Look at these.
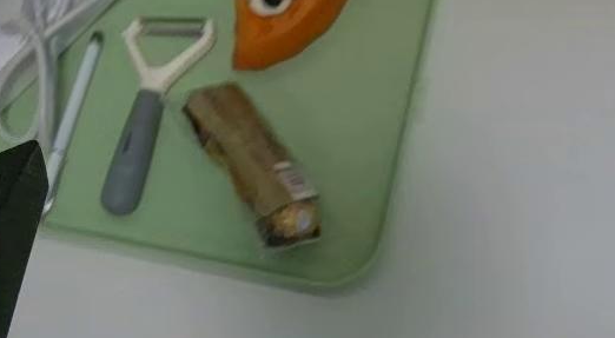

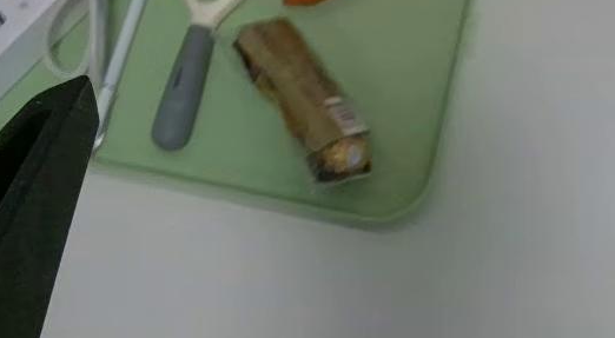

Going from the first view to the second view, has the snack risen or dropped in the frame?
risen
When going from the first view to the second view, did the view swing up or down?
down
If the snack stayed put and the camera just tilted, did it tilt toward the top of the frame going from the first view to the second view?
no
